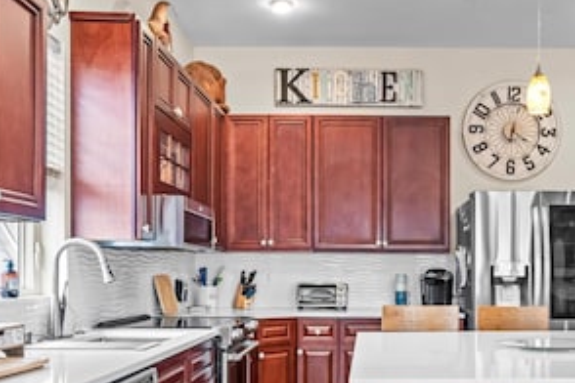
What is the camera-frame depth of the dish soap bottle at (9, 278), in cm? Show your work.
Edges: (9, 259), (9, 298)
Physical size across the view ~ 14.5 cm
Size in the image = 298 - 259 = 39 px
Focal length ~ 670 px
Depth = focal length * physical size / size in the image = 670 * 14.5 / 39 = 249.1 cm
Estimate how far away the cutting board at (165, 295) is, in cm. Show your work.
Edges: (161, 273), (170, 317)
Physical size across the view ~ 28.1 cm
Size in the image = sqrt((170 - 161)**2 + (317 - 273)**2) = 45 px
Depth = focal length * physical size / size in the image = 670 * 28.1 / 45 = 418.4 cm
